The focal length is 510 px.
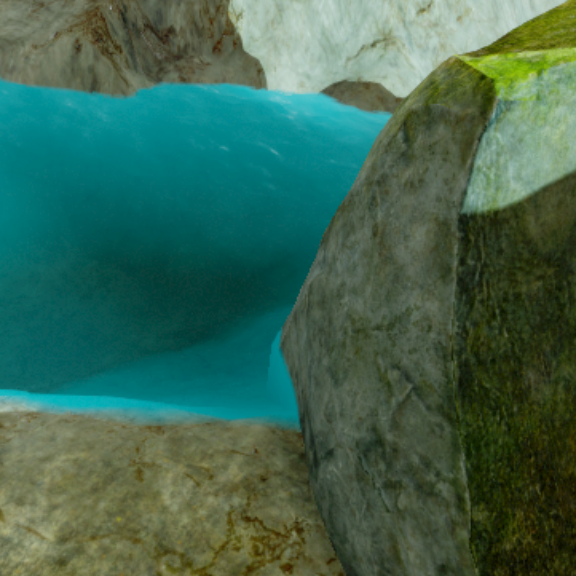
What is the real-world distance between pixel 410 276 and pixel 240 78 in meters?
15.4

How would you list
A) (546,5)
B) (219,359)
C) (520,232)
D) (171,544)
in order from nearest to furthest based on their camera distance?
(520,232) → (171,544) → (219,359) → (546,5)

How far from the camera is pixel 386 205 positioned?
16.2 feet

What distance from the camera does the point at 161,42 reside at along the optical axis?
16.9m

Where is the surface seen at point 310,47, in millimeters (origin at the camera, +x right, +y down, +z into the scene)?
(865, -9204, 18803)

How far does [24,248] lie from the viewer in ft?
50.4

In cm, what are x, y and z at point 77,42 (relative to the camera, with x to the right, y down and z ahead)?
(-608, -715, 1457)

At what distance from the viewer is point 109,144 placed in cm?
1564

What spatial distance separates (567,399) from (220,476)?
12.9ft

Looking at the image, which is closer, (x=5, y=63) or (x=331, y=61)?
(x=5, y=63)

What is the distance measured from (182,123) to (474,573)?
15.5 meters

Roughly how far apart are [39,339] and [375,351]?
41.3ft

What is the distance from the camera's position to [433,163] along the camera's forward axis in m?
4.40

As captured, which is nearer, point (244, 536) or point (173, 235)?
point (244, 536)

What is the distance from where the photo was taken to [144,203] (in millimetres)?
16060

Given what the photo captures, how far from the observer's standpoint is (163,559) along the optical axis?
545cm

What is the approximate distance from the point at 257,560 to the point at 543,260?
4.17 m

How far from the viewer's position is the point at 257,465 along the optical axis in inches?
255

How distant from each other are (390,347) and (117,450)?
11.7 feet

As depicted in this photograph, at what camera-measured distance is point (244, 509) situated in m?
5.97

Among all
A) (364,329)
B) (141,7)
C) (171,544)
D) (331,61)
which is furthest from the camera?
(331,61)

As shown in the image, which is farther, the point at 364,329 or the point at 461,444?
the point at 364,329

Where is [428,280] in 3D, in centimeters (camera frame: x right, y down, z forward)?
(125, -8, 449)
